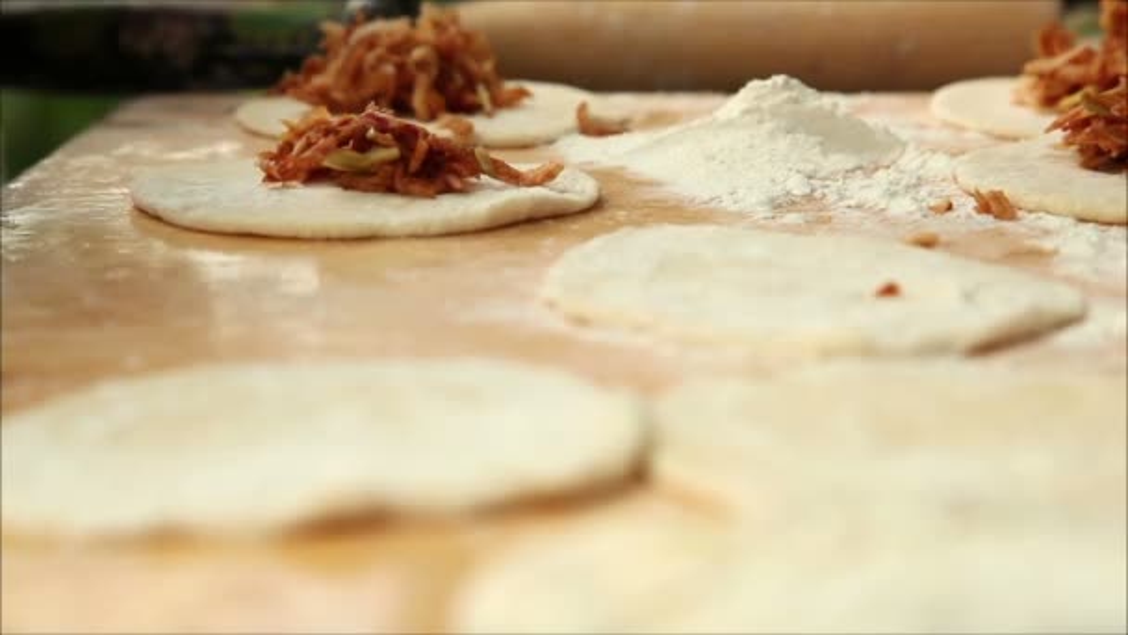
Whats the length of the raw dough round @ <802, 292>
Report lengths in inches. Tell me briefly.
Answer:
around 4.7 inches
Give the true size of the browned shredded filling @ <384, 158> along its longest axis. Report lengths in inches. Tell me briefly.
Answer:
Somewhere around 3.1 inches.
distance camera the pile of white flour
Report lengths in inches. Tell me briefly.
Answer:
Depth: 24.9 inches.
